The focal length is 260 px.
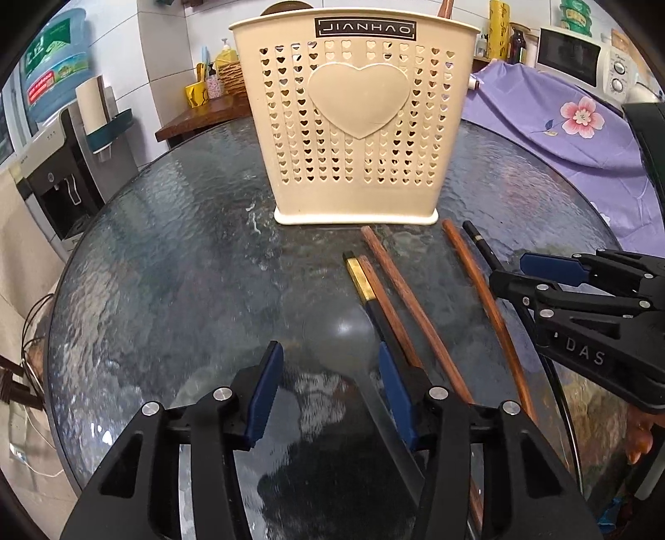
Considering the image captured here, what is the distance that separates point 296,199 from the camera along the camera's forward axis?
0.180m

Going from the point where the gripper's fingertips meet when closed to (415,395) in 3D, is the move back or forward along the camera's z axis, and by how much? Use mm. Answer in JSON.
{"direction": "back", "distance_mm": 54}

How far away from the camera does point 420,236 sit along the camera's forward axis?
18.3cm

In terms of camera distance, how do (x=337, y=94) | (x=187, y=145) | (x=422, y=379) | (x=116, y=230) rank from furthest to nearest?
1. (x=187, y=145)
2. (x=116, y=230)
3. (x=337, y=94)
4. (x=422, y=379)

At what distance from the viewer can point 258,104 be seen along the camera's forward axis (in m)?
0.120

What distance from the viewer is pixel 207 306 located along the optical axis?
15.2 cm

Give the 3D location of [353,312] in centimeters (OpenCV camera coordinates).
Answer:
(1.2, 1.9, 14.6)

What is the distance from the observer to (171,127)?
1.866 ft

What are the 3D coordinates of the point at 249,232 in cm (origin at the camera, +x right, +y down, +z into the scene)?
(-6.7, -3.8, 19.5)

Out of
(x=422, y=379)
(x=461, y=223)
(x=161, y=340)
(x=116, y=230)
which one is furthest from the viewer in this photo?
(x=116, y=230)

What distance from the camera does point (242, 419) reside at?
70 millimetres

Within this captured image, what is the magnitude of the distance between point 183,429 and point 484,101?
0.890m

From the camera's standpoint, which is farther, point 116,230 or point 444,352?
point 116,230

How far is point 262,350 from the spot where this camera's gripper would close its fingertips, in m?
0.038

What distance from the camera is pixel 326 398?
0.377ft

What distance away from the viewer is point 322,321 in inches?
5.61

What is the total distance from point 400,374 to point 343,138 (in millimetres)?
133

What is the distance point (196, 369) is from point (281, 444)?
0.065m

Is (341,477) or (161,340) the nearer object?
(341,477)

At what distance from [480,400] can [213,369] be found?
14.6 cm

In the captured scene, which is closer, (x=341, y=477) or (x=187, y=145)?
(x=341, y=477)

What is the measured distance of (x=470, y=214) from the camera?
0.660 ft

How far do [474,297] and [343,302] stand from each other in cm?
8.5

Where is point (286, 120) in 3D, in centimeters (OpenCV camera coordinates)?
(-2.7, -9.5, 12.9)

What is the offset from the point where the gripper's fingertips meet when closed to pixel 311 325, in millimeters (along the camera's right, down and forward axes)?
(-11, -9, 11)

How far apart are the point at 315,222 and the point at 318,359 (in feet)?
0.349

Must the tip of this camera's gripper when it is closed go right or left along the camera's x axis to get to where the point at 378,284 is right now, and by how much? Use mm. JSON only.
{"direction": "right", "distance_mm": 28}
